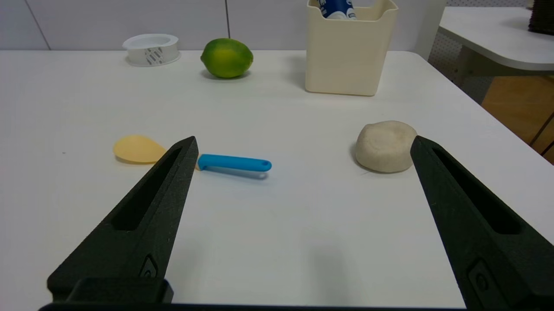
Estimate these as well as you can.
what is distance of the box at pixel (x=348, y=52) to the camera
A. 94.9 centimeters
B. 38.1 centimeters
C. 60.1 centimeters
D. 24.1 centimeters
B. 38.1 centimeters
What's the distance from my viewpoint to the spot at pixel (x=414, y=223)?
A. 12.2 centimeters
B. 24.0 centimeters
B. 24.0 centimeters
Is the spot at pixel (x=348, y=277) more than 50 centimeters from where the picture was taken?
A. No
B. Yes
A. No
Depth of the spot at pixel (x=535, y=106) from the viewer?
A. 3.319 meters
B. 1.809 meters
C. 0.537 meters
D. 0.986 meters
B. 1.809 meters
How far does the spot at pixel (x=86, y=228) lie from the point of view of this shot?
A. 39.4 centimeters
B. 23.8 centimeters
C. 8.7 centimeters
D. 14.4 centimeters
B. 23.8 centimeters
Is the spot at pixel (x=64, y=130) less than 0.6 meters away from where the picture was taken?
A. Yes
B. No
A. Yes
